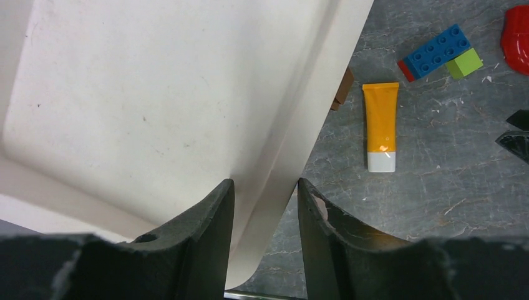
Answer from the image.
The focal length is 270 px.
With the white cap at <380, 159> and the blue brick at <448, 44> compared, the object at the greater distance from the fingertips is the blue brick.
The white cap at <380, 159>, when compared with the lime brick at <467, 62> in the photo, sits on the left.
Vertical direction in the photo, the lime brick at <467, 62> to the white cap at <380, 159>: down.
